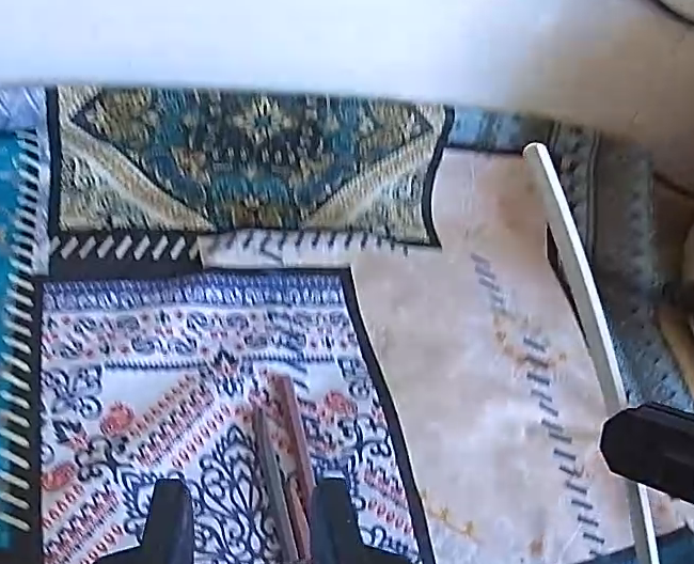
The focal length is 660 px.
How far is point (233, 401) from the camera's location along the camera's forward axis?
30.2cm

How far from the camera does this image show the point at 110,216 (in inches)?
14.03

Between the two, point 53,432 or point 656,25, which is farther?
point 656,25

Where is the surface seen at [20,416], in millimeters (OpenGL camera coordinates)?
(-144, -59, -262)

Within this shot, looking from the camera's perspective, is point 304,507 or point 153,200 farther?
point 153,200

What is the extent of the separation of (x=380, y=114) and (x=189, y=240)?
0.451ft

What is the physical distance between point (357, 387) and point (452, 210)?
170mm

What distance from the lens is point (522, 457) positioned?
1.099 ft

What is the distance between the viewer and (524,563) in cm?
29.4

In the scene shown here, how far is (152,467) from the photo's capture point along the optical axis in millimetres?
267

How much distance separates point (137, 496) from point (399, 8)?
291 millimetres

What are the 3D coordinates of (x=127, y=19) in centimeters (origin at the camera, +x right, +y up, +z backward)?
(-11.3, 14.3, -31.8)

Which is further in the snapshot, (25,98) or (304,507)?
(25,98)

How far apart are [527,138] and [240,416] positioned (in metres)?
0.277

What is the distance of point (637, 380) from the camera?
0.409 meters

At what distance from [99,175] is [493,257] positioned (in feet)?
0.855

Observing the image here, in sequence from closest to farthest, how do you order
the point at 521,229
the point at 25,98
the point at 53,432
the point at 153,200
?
the point at 53,432, the point at 25,98, the point at 153,200, the point at 521,229

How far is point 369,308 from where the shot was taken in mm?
370

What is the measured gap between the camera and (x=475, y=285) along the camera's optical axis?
0.414 m

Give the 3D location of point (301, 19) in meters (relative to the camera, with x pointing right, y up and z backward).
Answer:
(-0.022, 0.146, -0.344)

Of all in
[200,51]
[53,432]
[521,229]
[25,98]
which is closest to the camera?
[53,432]

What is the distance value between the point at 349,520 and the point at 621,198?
0.410 metres

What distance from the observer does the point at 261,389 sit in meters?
0.312
